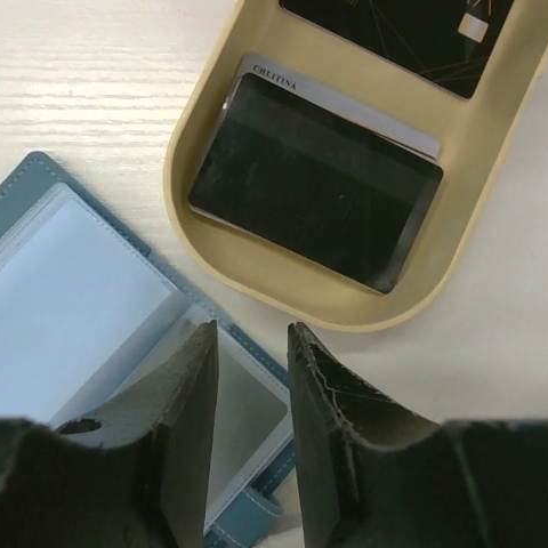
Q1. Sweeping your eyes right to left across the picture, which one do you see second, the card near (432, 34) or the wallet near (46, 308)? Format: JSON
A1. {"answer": "the wallet"}

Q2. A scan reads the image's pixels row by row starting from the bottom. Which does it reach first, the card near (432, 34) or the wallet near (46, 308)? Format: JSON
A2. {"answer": "the wallet"}

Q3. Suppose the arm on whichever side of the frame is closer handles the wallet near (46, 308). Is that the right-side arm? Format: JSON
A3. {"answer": "no"}

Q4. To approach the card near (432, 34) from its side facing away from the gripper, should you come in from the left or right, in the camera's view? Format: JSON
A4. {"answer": "right"}

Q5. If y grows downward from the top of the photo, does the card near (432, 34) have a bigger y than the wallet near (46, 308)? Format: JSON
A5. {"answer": "no"}

